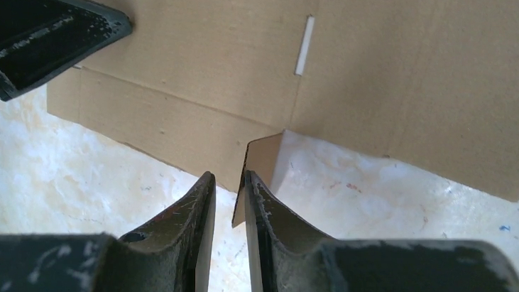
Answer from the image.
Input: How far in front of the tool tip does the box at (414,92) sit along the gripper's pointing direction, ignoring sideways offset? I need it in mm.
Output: 25 mm
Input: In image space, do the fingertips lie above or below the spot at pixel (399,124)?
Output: below
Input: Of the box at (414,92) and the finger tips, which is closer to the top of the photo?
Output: the box at (414,92)
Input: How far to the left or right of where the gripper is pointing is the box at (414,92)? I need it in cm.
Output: right by 8.5 cm
